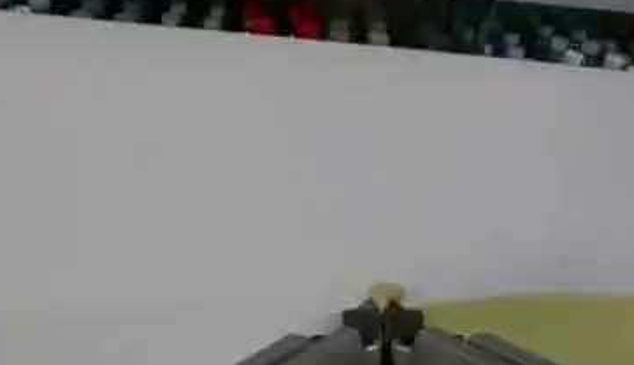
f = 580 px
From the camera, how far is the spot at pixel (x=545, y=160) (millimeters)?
I'd say 341 mm.
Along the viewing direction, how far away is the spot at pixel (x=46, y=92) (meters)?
It's roughly 0.343 m from the lens.
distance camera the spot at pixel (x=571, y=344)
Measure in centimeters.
That's 22.7 cm.
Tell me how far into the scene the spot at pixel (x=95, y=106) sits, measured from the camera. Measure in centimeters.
I'd estimate 33.6 cm.
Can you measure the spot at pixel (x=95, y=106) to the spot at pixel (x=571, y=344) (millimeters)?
Around 275 mm, point to point.
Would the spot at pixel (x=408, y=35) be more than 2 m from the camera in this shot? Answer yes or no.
no
